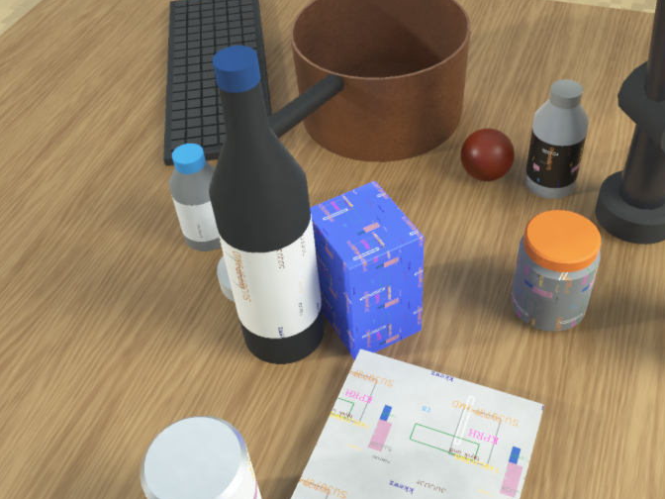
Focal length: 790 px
Estimate the distance from the camera to the surface at (4, 471). Answer: Around 65.9 cm.
Check if the jar at (555, 269) is closer to camera than the can at (201, 476). (Y/N) Answer: N
Compared with the ball at (487, 154), is the surface at (380, 240) farther from the camera? (Y/N) Answer: N
Give me the range from the camera to the surface at (312, 188). Answer: Around 87.0 cm.
For this image, determine the depth of the keyboard at (194, 66). Answer: About 101.7 cm.
what depth is the surface at (522, 19) at Answer: 107.1 cm, roughly.
Check which of the surface at (107, 20) and the surface at (406, 423) is farther from the camera. Answer: The surface at (107, 20) is more distant.
For this image, determine the depth of the surface at (447, 445). Answer: Maybe 62.2 cm.
